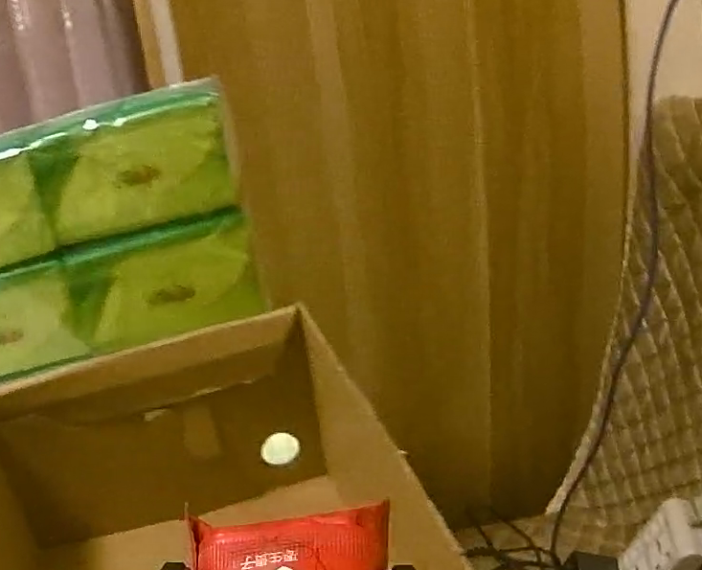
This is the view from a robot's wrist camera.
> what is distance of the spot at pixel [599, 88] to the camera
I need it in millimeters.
Depth: 798mm.
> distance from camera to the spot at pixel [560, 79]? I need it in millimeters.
It's roughly 781mm from the lens.
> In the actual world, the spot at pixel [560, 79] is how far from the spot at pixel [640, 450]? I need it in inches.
It's about 16.9in.
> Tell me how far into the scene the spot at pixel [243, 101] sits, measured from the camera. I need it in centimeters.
Its depth is about 69.1cm.
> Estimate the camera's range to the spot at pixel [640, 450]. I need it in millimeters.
The camera is 760mm from the spot at pixel [640, 450].
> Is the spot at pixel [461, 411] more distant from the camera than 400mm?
Yep
